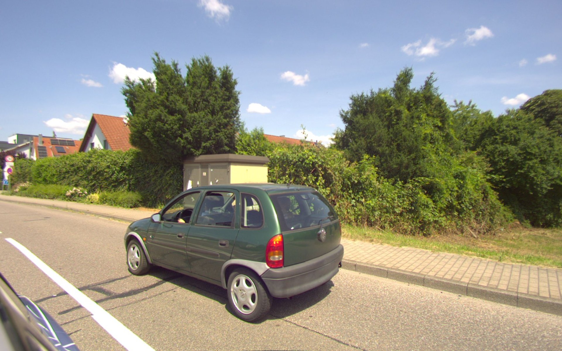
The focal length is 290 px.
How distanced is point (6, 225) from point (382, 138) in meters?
14.9

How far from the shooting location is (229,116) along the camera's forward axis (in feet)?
40.5

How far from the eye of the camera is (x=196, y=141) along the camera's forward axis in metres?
11.8

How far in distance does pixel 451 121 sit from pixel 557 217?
12.8m

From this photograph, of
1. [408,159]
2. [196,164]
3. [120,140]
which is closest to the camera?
[196,164]

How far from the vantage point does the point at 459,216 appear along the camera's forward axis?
13558 mm

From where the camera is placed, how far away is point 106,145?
1168 inches

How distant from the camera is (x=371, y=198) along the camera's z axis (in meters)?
10.2

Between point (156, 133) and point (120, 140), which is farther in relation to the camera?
point (120, 140)

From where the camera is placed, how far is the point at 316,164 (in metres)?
8.08

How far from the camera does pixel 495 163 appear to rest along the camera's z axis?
1921cm

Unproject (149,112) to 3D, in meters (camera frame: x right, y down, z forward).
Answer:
(-4.86, -2.32, 11.13)

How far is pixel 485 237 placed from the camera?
13949 millimetres

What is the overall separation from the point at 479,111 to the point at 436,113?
556 inches

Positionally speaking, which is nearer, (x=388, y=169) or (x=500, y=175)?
(x=388, y=169)

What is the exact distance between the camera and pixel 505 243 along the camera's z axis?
12503 millimetres

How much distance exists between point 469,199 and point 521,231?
23.4ft

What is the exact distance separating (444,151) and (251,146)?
933 centimetres

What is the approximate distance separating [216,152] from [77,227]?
5517 millimetres

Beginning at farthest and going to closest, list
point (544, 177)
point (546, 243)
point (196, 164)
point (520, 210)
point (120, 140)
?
point (120, 140)
point (520, 210)
point (544, 177)
point (546, 243)
point (196, 164)

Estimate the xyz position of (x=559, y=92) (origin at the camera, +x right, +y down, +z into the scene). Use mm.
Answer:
(27697, -7801, 28596)

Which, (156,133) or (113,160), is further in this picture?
(113,160)

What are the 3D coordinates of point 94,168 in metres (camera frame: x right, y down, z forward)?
(-10.92, -0.36, 17.53)
